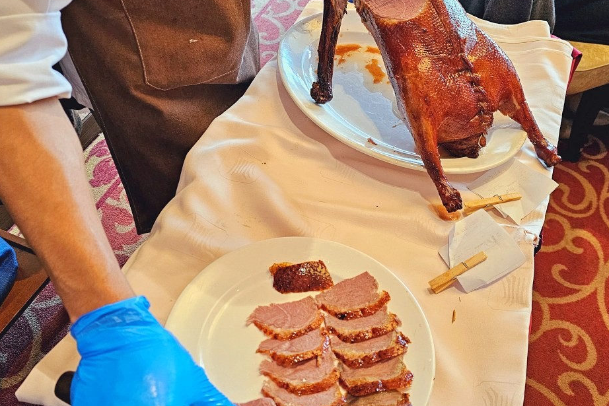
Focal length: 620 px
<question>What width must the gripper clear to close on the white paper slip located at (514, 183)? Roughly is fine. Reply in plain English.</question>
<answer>Around 8 cm across.</answer>
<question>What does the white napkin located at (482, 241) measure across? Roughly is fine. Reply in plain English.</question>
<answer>8 cm, roughly.</answer>
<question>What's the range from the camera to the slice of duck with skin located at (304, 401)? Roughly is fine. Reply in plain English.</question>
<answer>58 cm, roughly.</answer>
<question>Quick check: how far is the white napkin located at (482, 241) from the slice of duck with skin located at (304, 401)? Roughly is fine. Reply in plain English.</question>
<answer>Around 28 cm, point to point.</answer>
